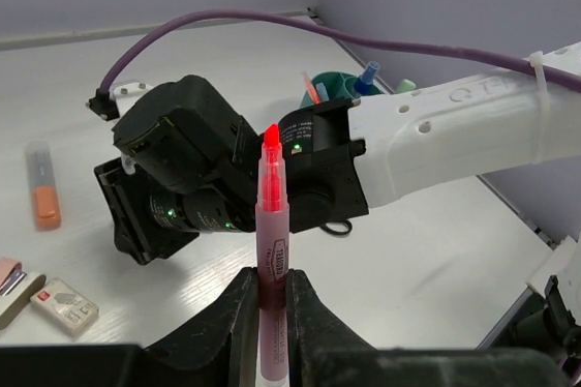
### depth from camera for the white eraser at 60,301
[1] 378 mm
[2] 175 mm
[3] 81 mm
[1] 378 mm

### Camera-wise, the orange marker at 36,151 or the pink pen, which is closer?
[1] the orange marker
[2] the pink pen
[2] the pink pen

